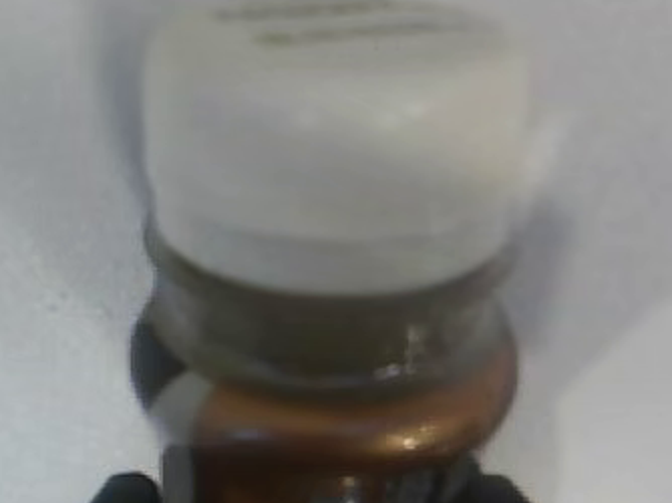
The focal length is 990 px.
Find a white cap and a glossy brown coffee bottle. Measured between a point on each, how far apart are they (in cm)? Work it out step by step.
White cap: at (337, 139), depth ≈ 7.3 cm
Glossy brown coffee bottle: at (326, 371), depth ≈ 8.0 cm
Gap across the image ≈ 1.8 cm
Depth gap = 8.0 − 7.3 = 0.7 cm
Total distance = √(gap across the image² + depth gap²) = √(1.8² + 0.7²) = 1.9 cm
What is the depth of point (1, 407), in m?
0.134
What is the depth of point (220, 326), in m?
0.082
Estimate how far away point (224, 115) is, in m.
0.075
